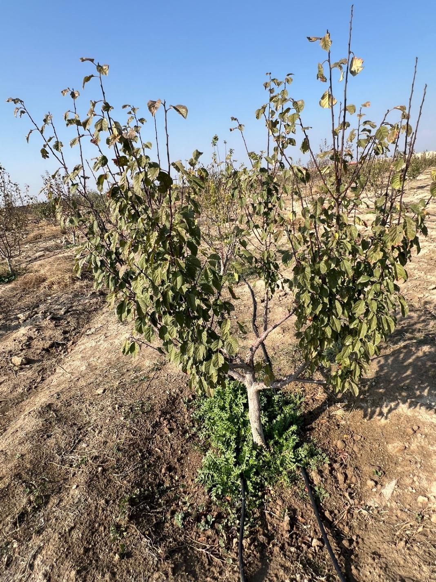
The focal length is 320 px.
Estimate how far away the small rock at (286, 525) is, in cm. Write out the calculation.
Opposite edges: (286, 514), (286, 535)
Real size ≈ 17.9 cm
Size in the image = 535 − 514 = 21 px
Depth = focal length × real size ÷ size in the image = 320 × 17.9 ÷ 21 = 272.8 cm
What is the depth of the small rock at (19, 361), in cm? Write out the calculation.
Opposite edges: (11, 361), (29, 361)
Real size ≈ 29.6 cm
Size in the image = 29 − 11 = 18 px
Depth = focal length × real size ÷ size in the image = 320 × 29.6 ÷ 18 = 526.2 cm
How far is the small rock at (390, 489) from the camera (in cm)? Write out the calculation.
Opposite edges: (395, 479), (385, 499)
Real size ≈ 20.8 cm
Size in the image = √((395 − 385)² + (499 − 479)²) = 22 px
Depth = focal length × real size ÷ size in the image = 320 × 20.8 ÷ 22 = 302.5 cm
